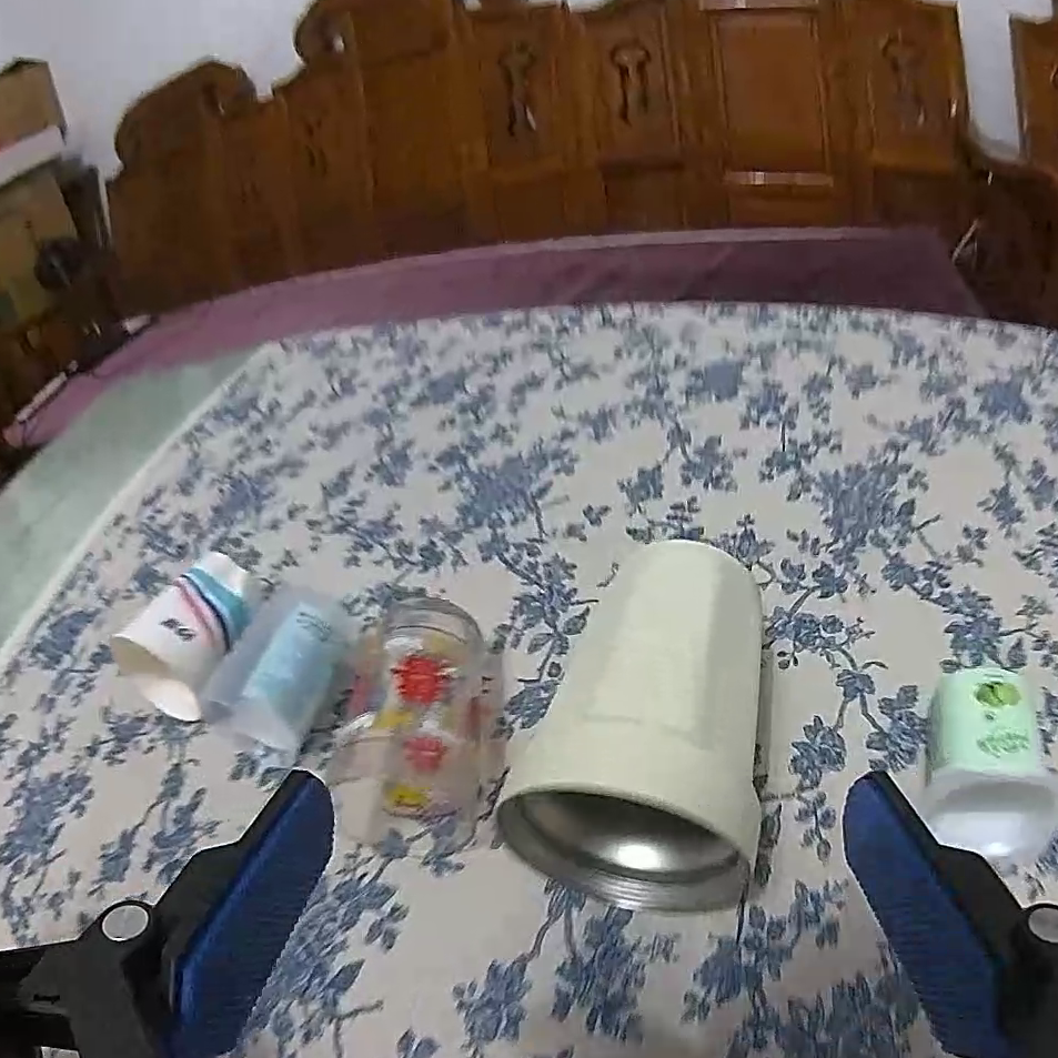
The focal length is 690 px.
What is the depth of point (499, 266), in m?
1.101
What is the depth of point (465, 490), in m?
0.456
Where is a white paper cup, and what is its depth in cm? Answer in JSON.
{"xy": [656, 802], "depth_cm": 18.9}
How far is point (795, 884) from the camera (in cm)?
24.5
